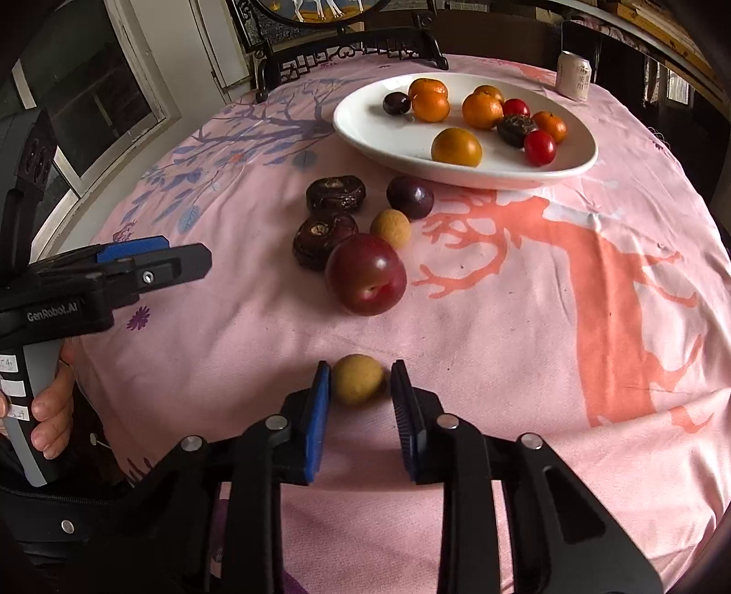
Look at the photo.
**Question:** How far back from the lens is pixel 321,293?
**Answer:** Pixel 321,293 sits about 158 millimetres away.

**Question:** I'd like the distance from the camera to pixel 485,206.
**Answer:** It's roughly 171 millimetres from the lens.

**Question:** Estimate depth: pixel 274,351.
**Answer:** Depth: 143 millimetres.

